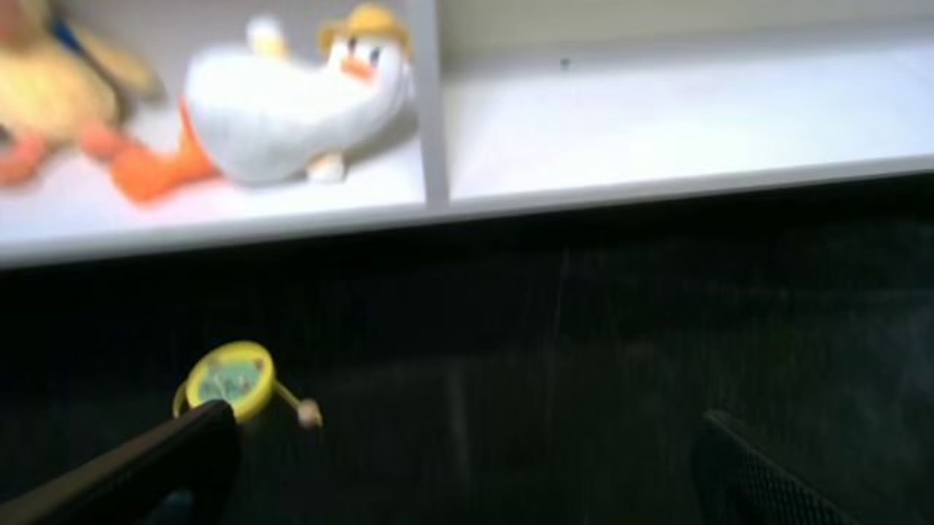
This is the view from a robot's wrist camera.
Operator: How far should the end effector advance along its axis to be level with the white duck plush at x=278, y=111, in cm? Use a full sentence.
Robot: The forward offset of the white duck plush at x=278, y=111 from the gripper's fingertips along the approach axis is 17.1 cm.
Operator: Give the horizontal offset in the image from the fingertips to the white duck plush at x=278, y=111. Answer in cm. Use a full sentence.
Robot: Lining my fingers up with the white duck plush at x=278, y=111 takes a sideways move of 9.7 cm left.
